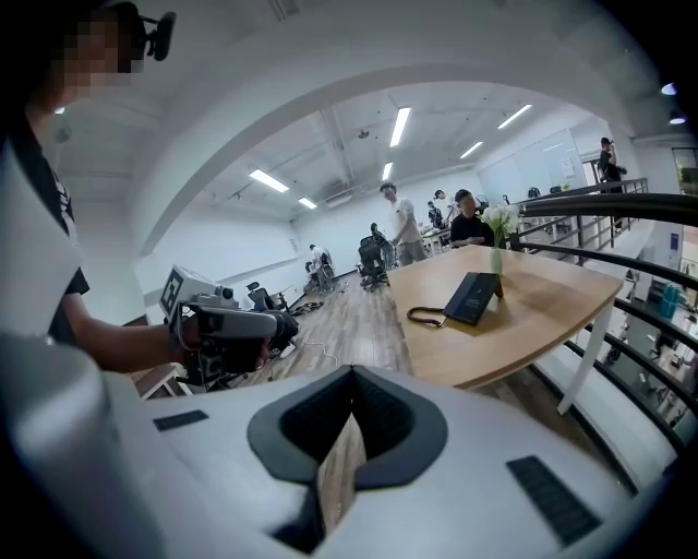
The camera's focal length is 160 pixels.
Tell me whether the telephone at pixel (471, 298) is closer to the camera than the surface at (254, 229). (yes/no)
yes
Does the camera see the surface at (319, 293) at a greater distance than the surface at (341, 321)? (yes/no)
yes
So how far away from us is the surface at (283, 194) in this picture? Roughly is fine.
4.1 meters from the camera.
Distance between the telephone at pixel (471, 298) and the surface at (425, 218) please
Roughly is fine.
Around 5.5 meters.
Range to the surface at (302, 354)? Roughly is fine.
I'd say 2.1 meters.
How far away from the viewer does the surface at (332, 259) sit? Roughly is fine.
Depth: 5.6 meters.
